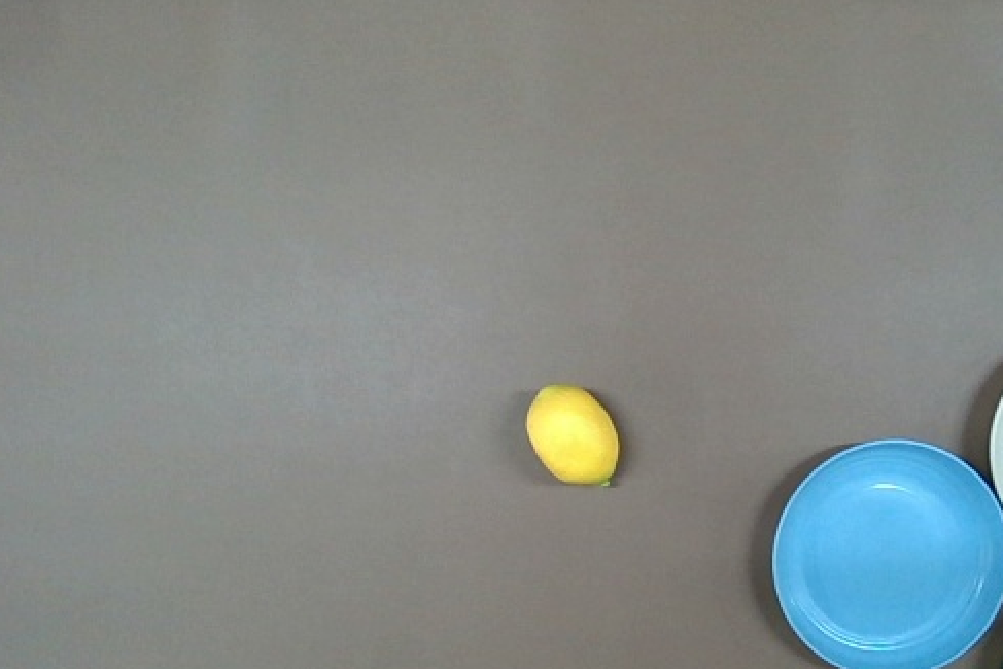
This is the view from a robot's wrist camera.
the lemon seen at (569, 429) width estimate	69 millimeters
